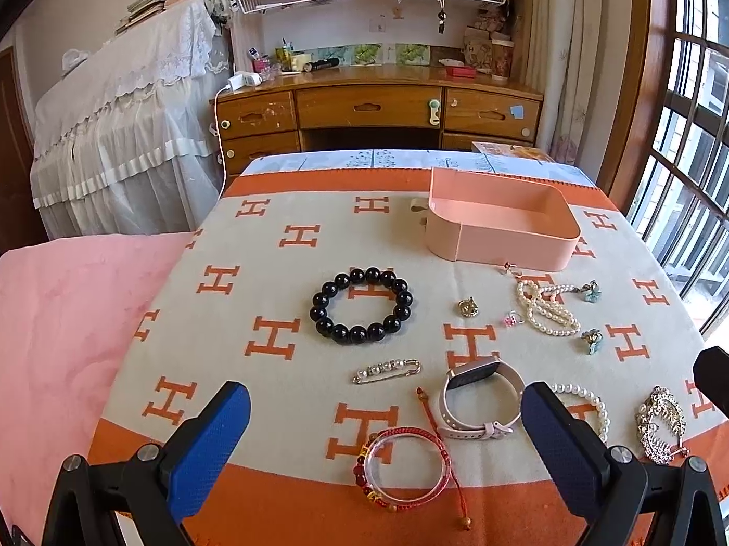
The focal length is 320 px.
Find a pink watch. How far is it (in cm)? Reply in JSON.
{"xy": [476, 402], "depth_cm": 23.7}
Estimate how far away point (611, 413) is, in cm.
21.6
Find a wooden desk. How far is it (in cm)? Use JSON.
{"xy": [374, 108], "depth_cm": 93.3}
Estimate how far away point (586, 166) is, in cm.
86.0
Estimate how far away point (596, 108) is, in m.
0.73
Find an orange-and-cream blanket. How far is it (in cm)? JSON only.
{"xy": [291, 233], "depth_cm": 39.3}
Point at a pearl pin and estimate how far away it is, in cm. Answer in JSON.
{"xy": [387, 372], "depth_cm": 25.9}
